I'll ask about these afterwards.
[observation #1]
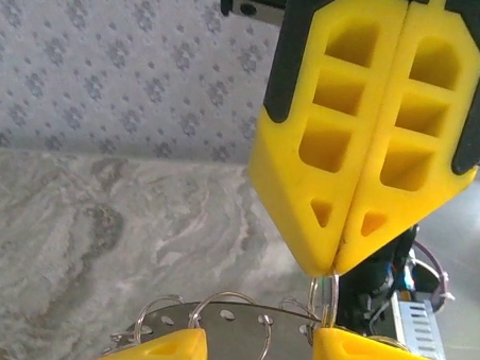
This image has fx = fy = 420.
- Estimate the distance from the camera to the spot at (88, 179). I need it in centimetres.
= 70.9
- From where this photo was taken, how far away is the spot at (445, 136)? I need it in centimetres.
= 9.1
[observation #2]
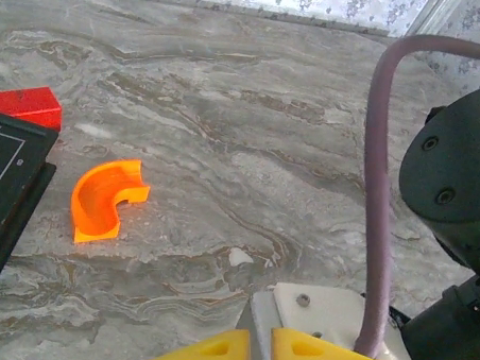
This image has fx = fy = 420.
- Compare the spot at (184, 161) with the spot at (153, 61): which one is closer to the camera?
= spot at (184, 161)
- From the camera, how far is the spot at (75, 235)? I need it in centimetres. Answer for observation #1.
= 59.7
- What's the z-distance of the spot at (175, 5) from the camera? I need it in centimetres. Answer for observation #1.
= 67.7
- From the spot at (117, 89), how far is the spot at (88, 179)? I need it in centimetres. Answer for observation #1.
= 18.1
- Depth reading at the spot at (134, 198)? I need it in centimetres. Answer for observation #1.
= 66.3
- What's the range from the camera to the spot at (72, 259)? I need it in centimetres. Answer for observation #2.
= 30.3
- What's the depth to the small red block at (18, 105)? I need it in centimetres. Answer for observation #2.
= 34.3
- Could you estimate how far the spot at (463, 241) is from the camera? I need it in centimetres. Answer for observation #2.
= 12.7
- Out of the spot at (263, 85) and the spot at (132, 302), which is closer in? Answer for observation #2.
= spot at (132, 302)
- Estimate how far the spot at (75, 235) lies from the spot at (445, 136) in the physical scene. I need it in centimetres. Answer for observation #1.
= 58.5
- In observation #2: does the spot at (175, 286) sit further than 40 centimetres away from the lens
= No
